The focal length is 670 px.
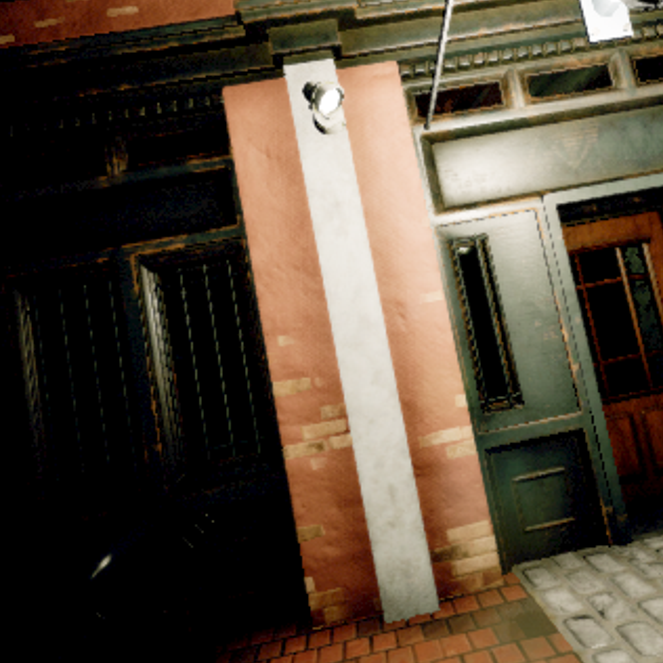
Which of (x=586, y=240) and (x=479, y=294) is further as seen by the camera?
(x=586, y=240)

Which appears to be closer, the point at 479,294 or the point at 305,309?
the point at 305,309

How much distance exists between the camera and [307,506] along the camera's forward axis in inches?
151

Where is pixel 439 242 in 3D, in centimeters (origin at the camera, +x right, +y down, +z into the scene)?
(67, -56, 404)

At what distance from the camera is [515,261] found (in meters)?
4.03

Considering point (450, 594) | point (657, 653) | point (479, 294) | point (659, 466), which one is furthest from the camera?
point (659, 466)

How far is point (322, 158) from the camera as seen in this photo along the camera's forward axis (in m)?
3.75

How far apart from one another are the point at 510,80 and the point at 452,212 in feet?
3.10

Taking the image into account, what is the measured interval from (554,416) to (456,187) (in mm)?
1515

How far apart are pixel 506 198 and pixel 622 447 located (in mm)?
2272

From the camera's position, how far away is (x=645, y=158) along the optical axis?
406 centimetres

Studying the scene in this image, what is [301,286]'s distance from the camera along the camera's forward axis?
3883mm

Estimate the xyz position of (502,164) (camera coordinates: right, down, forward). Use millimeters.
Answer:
(1091, -1068, 4083)

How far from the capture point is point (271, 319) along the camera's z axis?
3882mm

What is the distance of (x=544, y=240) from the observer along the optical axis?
3982mm

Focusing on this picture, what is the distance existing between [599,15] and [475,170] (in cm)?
136

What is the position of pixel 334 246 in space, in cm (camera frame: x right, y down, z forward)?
(3, -49, 373)

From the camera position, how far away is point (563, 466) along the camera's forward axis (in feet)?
13.1

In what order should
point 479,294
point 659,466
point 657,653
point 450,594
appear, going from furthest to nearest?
point 659,466 → point 479,294 → point 450,594 → point 657,653

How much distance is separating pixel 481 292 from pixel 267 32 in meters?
2.00

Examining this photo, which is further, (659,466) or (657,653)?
(659,466)

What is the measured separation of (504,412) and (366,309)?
42.4 inches

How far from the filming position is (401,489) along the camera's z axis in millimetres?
3667
